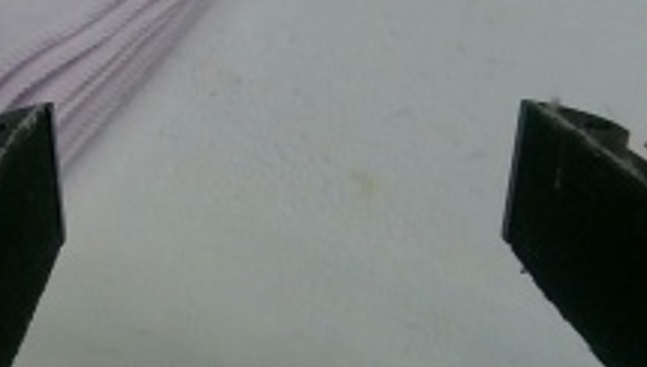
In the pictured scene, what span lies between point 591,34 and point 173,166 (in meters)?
0.163

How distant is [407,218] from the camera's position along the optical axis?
193 millimetres

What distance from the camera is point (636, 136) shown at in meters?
0.222

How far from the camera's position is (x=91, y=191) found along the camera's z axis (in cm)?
18.8

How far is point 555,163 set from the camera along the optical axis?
92mm

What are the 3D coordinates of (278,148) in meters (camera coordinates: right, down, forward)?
(-0.015, -0.011, 0.205)

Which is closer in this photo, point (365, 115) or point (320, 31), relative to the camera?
point (365, 115)

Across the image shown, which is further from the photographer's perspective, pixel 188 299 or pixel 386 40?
pixel 386 40

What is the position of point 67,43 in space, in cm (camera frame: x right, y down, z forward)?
(-8.4, -4.6, 20.2)

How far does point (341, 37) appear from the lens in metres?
0.242

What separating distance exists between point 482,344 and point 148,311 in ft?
0.271

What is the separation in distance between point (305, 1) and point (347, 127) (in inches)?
2.75

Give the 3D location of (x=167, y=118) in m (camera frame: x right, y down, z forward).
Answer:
(-0.051, -0.021, 0.210)

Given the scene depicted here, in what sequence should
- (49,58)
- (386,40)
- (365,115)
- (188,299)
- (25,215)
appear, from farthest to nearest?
1. (386,40)
2. (365,115)
3. (49,58)
4. (188,299)
5. (25,215)

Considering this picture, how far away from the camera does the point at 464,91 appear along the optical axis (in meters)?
0.229

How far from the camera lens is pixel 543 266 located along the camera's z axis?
98 mm

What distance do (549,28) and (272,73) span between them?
0.106 metres

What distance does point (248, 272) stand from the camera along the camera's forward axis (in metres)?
0.177

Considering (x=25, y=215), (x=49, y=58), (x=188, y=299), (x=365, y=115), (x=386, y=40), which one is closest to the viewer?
(x=25, y=215)

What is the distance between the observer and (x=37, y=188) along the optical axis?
8.8cm

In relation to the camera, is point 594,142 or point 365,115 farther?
point 365,115

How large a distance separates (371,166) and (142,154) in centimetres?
7.0

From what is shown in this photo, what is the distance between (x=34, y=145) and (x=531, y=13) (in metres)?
0.218
